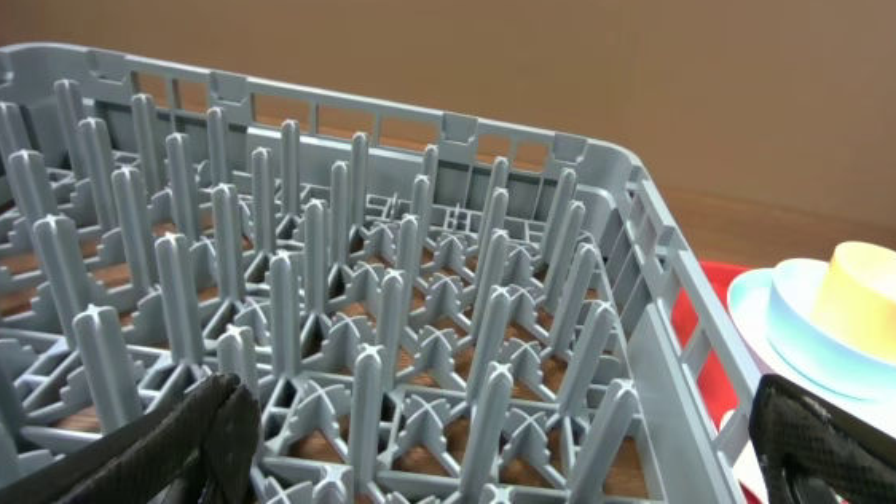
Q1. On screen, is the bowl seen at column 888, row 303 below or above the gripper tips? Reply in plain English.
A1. In the image, the bowl seen at column 888, row 303 is above the gripper tips.

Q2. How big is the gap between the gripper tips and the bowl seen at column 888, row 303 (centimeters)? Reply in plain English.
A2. From the fingertips, the distance to the bowl seen at column 888, row 303 comes to 33.1 centimetres.

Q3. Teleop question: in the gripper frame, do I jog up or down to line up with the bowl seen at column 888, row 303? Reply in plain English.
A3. For pointing at the bowl seen at column 888, row 303, the required vertical shift in the gripper's frame is down.

